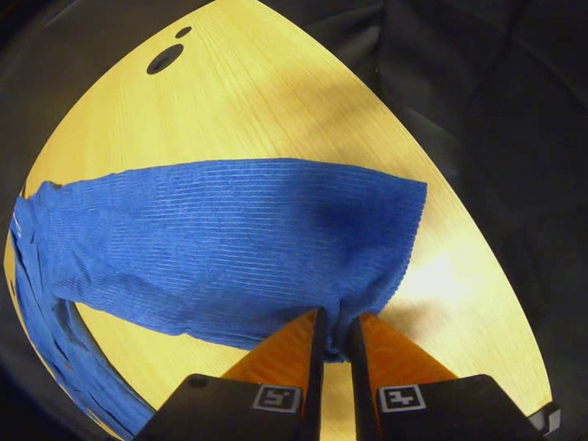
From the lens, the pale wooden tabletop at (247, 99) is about 18cm away.
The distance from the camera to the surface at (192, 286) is 16cm.
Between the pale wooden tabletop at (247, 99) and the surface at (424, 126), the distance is 43cm.
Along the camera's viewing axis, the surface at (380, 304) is 13cm out.
